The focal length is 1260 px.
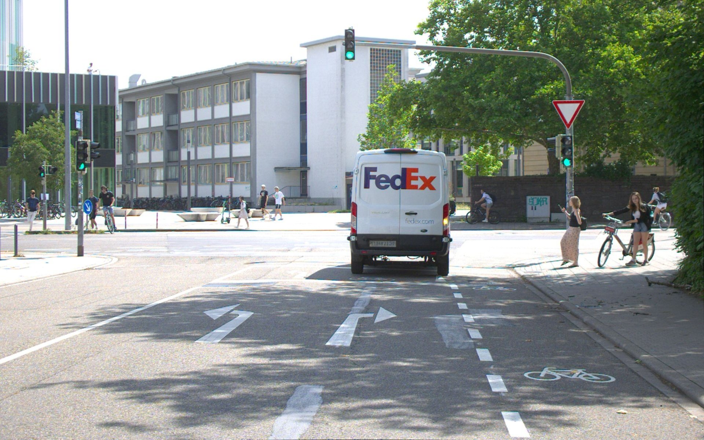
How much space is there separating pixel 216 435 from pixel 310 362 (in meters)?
3.87

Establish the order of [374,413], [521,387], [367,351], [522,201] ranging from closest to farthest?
[374,413] < [521,387] < [367,351] < [522,201]

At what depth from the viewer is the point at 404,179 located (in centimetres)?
2466

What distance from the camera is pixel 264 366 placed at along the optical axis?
1156 centimetres

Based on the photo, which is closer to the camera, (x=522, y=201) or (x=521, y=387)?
(x=521, y=387)

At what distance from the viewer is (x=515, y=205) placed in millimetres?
63653

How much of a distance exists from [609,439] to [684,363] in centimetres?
383

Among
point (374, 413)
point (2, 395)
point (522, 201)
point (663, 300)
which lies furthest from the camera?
point (522, 201)

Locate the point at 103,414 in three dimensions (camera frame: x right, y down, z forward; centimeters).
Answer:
(-173, 139, 883)

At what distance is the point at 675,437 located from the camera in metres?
8.34

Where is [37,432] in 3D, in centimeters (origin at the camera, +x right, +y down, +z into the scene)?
(-202, 139, 814)

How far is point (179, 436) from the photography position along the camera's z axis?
813 centimetres

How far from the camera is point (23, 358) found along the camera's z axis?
12.1 metres

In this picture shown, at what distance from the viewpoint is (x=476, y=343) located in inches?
539

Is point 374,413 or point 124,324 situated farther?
point 124,324

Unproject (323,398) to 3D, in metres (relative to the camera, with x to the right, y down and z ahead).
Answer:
(-0.20, 1.41, 9.80)

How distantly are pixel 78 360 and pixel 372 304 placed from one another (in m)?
7.34

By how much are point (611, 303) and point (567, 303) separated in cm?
89

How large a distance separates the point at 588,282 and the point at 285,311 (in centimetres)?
785

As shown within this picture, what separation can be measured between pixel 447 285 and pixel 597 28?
138 feet

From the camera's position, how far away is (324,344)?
13319mm

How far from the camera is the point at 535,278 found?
25.1 m

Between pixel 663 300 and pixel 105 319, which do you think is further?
pixel 663 300
